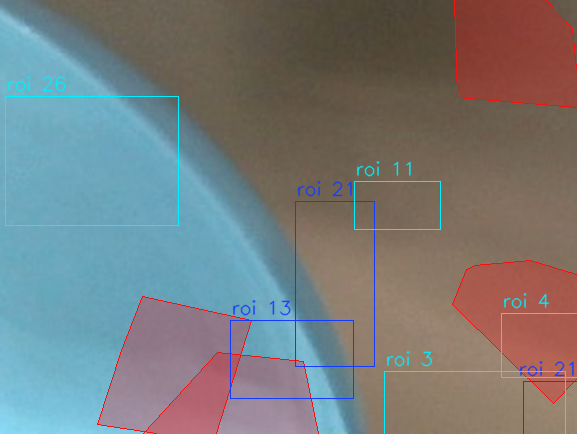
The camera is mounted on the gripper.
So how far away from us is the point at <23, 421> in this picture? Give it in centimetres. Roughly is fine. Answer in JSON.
{"result_cm": 21}
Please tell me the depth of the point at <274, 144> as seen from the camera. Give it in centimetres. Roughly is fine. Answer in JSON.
{"result_cm": 34}
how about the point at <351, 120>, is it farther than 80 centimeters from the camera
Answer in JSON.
{"result": false}
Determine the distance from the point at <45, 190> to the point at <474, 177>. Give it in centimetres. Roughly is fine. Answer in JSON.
{"result_cm": 17}
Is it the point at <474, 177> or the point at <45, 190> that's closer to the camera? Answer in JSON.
{"result": "point at <45, 190>"}
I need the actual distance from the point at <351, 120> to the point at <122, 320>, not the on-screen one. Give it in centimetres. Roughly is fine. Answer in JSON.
{"result_cm": 15}
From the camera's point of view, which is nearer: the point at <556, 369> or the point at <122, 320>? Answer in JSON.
{"result": "point at <122, 320>"}
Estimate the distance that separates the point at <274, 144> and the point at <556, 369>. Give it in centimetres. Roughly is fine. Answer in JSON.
{"result_cm": 15}
